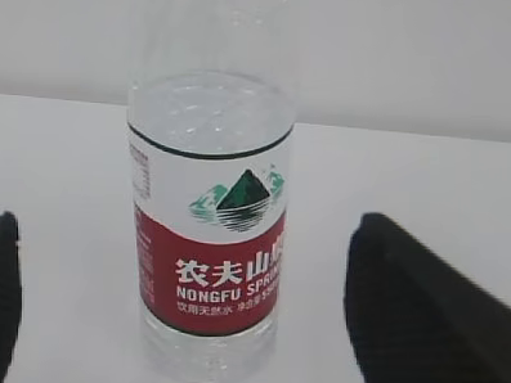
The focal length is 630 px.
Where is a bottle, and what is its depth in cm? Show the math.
Location: (210, 97)
Opposite edges: (129, 107), (294, 107)
Apparent size = 294 - 129 = 165 px
Physical size ~ 6.0 cm
Depth = focal length * physical size / apparent size = 630 * 6.0 / 165 = 22.9 cm
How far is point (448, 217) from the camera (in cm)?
38.5
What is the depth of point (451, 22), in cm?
44.2
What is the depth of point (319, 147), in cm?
45.6
